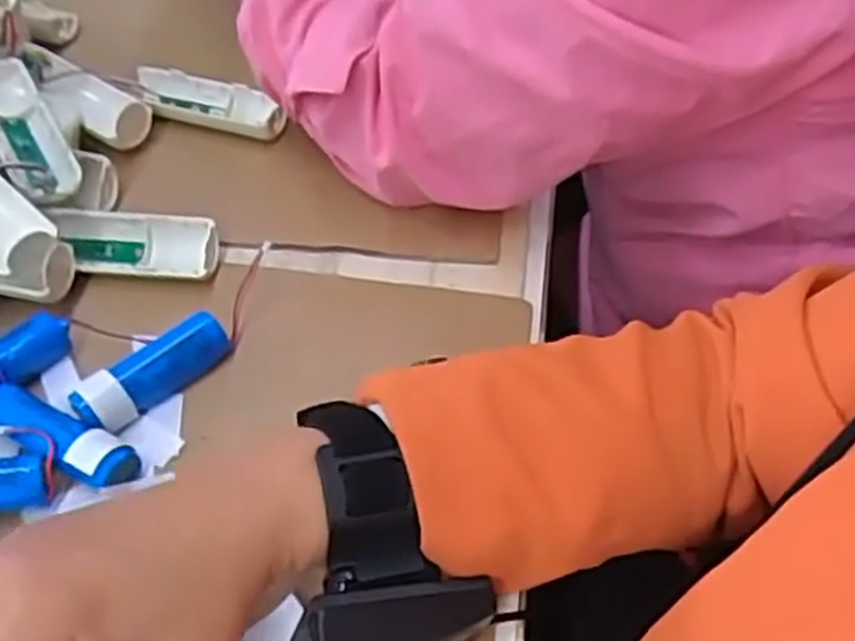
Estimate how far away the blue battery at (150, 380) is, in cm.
40.9
